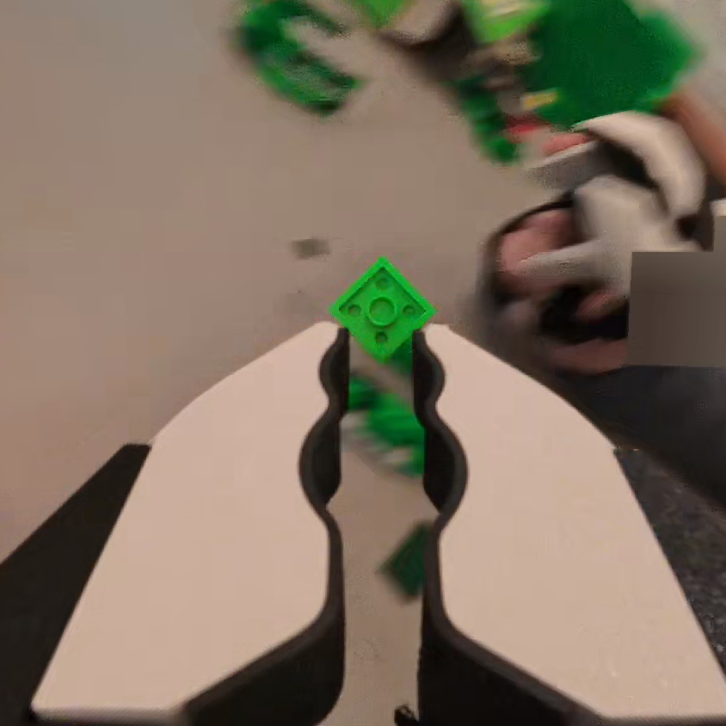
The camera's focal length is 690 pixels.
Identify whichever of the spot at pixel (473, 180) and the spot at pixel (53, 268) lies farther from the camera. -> spot at pixel (473, 180)
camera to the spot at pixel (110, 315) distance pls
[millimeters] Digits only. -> 226
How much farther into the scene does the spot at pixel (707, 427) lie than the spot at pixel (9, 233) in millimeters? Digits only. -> 185
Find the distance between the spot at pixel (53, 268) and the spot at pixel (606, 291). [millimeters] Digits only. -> 219
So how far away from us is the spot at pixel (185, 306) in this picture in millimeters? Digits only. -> 249
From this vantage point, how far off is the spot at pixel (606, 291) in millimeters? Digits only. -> 302
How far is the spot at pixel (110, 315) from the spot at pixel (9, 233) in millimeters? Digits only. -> 39
